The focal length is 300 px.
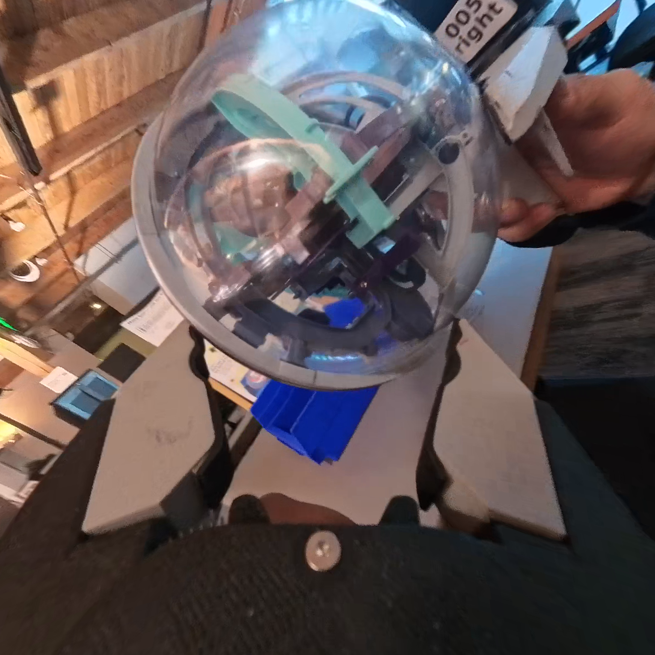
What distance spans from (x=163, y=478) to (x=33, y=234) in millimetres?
6016

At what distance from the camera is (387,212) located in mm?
95

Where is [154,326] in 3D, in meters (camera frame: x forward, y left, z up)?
(0.721, 0.411, 0.000)

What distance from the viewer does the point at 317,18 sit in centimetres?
10.3

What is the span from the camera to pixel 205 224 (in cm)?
10.0

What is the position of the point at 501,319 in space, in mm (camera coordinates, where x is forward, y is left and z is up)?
(415, -238, 10)

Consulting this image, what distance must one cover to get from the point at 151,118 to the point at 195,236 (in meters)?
5.549

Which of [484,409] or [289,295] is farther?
[289,295]

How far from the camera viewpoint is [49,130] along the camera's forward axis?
11.345 ft

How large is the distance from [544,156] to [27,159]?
421.7cm

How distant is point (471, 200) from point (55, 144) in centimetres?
517.8

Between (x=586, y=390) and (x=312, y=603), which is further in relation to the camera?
(x=586, y=390)

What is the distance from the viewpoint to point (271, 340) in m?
0.105

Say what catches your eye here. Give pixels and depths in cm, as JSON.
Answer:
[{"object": "blue bin", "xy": [309, 420], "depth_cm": 42.9}, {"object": "maze ball", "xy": [317, 197], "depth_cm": 9.2}, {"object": "grey table", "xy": [508, 275], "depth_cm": 46.6}]

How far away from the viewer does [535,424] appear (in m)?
0.076

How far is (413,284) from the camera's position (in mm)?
107

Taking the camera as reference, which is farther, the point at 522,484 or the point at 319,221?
the point at 319,221

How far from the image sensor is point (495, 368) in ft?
0.310
